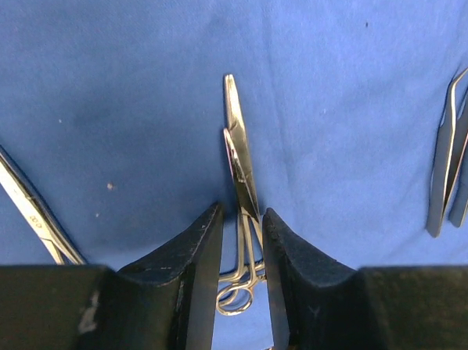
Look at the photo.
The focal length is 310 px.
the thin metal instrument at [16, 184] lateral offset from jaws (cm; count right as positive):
-8
